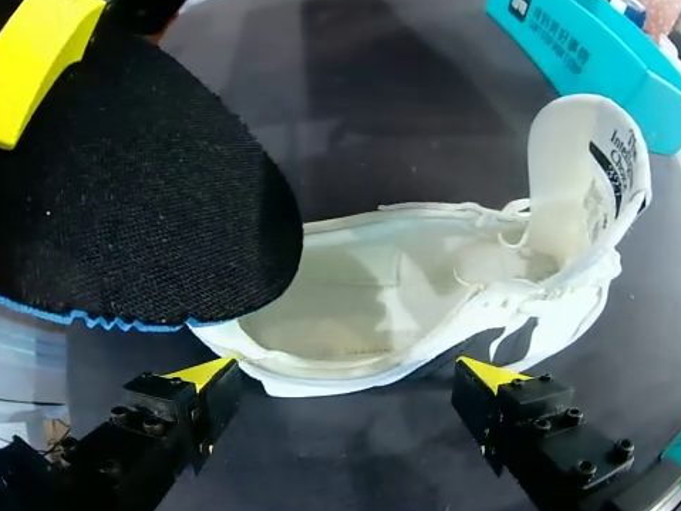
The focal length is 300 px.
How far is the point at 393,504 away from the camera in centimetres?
16.0

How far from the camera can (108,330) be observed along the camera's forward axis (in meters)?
0.214

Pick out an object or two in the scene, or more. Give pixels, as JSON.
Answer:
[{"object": "shoe", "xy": [441, 274]}]

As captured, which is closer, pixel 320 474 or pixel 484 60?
pixel 320 474

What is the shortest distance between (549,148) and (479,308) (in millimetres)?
69

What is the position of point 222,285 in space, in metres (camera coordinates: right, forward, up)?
(-0.031, 0.073, -0.008)

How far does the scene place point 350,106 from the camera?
0.285m

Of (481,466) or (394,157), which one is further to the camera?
(394,157)

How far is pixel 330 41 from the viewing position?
1.106 ft

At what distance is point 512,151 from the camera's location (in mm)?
258

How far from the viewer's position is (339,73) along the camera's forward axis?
308mm

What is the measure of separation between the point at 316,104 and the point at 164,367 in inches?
11.48

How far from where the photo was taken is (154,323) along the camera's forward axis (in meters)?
0.053

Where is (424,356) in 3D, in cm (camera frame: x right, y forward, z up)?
(3.3, 10.9, -4.0)

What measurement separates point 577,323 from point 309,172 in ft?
0.809

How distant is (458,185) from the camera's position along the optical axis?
0.246 metres

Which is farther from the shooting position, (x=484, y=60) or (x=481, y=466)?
(x=484, y=60)

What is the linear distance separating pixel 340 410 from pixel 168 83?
211 millimetres
